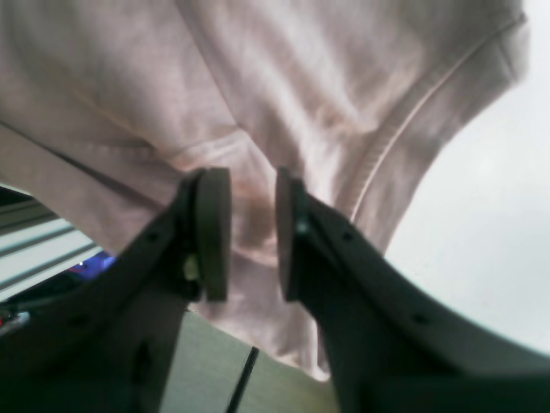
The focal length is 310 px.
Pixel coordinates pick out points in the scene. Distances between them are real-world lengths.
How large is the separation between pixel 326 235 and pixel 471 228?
4.10 inches

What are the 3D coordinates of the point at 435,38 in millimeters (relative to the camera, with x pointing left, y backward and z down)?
(-64, -130, -67)

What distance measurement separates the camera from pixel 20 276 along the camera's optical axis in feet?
0.85

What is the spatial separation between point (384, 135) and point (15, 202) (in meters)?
0.33

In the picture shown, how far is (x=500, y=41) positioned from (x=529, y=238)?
0.09 meters

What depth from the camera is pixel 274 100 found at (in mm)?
119

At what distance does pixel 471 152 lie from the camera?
0.14 metres

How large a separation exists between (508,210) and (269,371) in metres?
1.18

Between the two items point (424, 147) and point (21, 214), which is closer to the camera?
point (424, 147)

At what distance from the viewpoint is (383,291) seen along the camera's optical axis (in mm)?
65

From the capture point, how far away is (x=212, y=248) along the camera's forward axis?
3.48 inches

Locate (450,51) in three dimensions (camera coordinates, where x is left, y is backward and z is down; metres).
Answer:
(-0.069, -0.129, -0.061)

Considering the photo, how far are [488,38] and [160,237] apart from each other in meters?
0.14

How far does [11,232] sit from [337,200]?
276 millimetres

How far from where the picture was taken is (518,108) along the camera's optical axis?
0.14 metres

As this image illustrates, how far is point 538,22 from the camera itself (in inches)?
5.09

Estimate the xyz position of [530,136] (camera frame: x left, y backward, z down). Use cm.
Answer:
(-10.7, -13.9, -2.9)

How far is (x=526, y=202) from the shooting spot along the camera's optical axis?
0.474 feet

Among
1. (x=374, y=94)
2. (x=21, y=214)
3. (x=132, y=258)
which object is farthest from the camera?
(x=21, y=214)

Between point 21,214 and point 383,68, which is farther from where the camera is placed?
point 21,214

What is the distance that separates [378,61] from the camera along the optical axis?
128 mm

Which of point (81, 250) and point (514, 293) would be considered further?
point (81, 250)

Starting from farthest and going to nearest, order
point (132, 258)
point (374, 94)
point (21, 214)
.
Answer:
point (21, 214)
point (374, 94)
point (132, 258)
